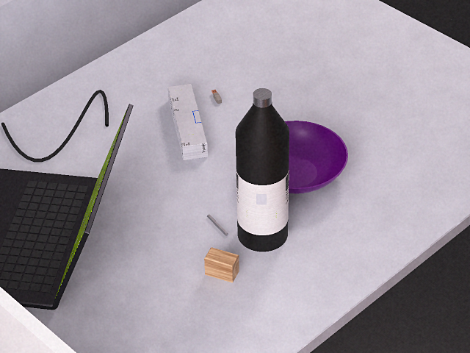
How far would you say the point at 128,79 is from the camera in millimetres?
2560

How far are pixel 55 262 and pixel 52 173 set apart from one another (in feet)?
0.752

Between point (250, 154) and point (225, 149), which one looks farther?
point (225, 149)

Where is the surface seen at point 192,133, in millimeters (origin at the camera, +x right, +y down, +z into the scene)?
(-79, -80, 2377)

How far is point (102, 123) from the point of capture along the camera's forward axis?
8.060 ft

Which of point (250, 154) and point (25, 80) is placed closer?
point (250, 154)

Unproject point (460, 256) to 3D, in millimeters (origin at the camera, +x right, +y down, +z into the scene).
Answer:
(591, 208, 3333)

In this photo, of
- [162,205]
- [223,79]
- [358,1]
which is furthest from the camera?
[358,1]

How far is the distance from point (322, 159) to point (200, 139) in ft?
0.751

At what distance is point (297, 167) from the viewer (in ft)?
7.705

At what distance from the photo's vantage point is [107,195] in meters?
2.306

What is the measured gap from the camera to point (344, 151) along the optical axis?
231.7cm

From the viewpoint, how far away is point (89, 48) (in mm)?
2773

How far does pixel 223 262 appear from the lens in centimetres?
211.8

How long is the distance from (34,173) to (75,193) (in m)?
0.099

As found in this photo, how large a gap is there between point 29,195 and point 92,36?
22.83 inches

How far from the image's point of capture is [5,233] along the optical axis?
2220 millimetres
